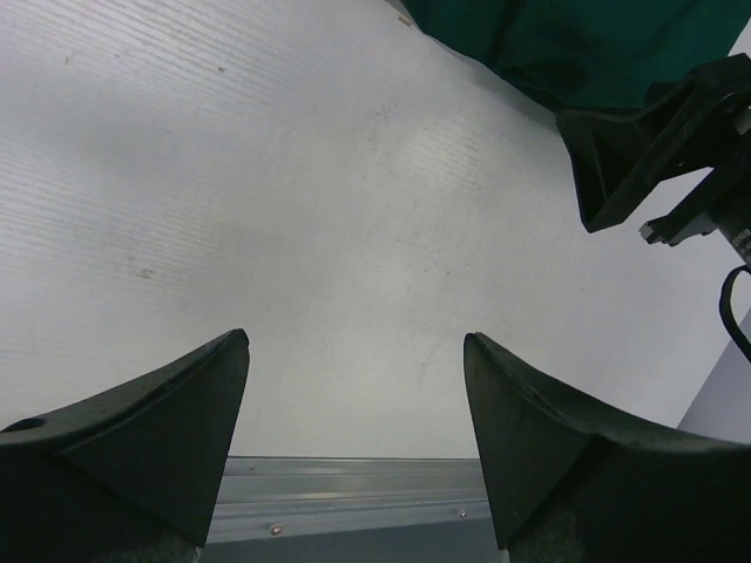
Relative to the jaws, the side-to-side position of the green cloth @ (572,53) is 13.6 cm right.
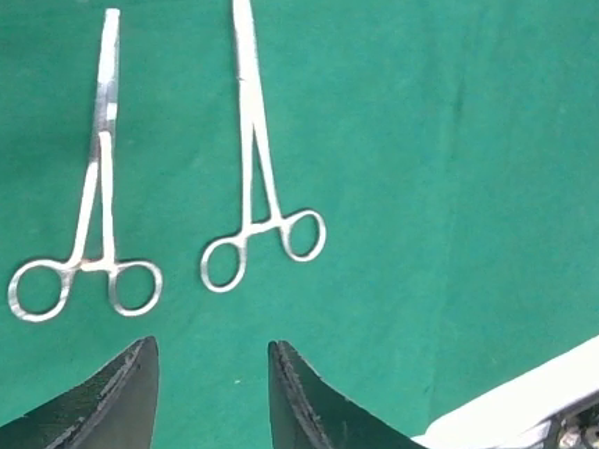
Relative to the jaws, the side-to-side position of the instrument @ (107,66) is 4.4 cm left.
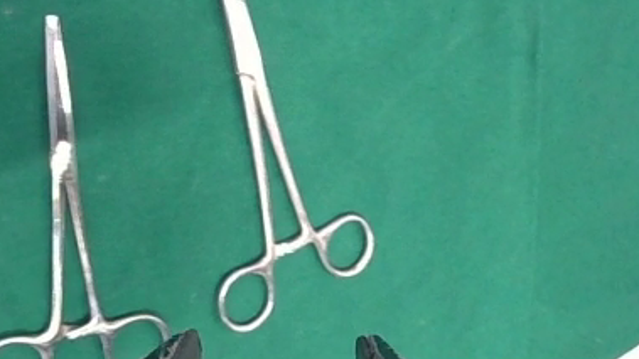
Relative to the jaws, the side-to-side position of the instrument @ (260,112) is 1.1 cm left.
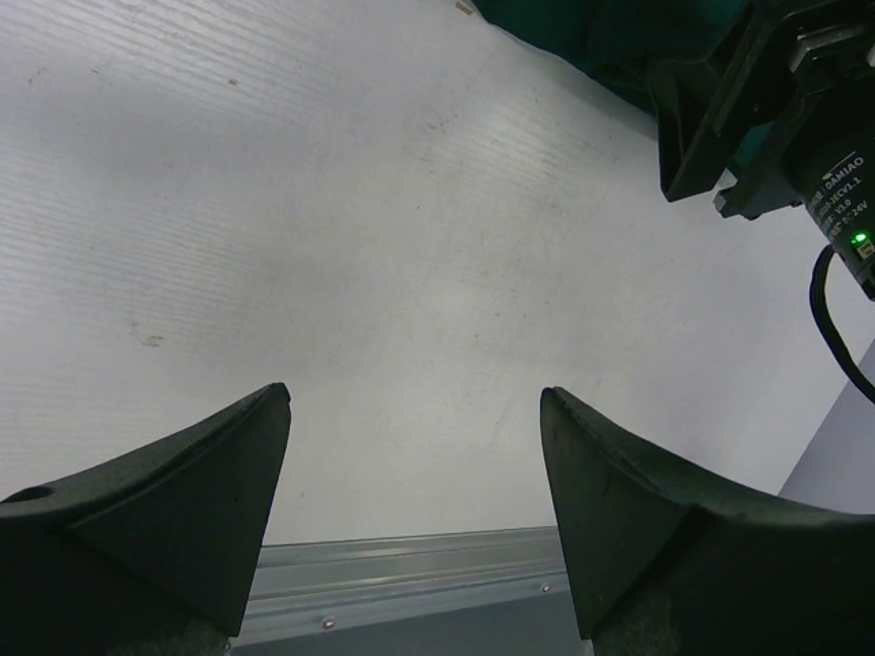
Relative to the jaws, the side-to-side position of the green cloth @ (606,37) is 9.0 cm right.
